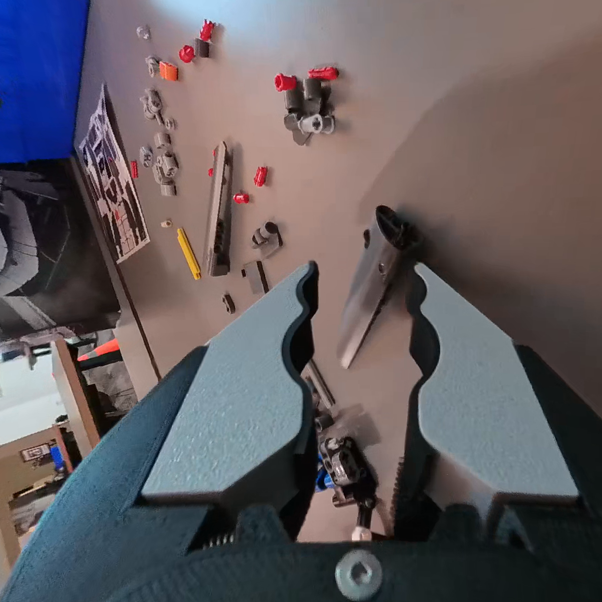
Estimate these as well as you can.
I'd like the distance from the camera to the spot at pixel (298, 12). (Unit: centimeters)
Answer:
It's roughly 17.1cm from the lens.
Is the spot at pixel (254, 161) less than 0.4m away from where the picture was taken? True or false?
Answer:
true
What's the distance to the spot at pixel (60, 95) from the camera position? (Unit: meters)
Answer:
It's 0.477m away.
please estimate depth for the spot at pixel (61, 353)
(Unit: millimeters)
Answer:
Roughly 1623mm from the viewpoint.
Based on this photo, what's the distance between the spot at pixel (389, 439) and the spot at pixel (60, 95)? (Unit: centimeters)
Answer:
Roughly 51.2cm.
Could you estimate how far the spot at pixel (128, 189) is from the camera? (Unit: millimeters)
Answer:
I'd estimate 423mm.
